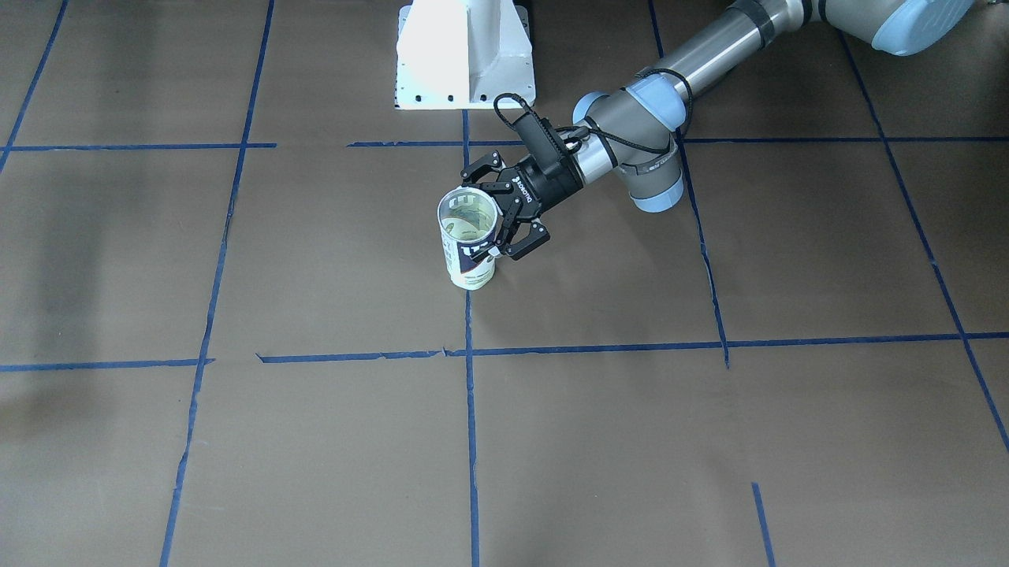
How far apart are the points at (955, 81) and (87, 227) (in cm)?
165.9
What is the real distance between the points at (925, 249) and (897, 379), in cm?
26.5
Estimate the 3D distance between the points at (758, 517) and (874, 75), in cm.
93.1
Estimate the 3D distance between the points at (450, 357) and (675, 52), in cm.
57.1
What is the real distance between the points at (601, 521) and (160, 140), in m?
0.973
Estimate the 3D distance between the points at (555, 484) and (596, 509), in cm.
6.5
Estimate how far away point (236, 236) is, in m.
0.891
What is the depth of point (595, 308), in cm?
87.6
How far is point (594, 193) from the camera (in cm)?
96.5
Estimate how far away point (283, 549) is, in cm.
71.3
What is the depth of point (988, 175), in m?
1.019
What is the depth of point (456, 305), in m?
0.865
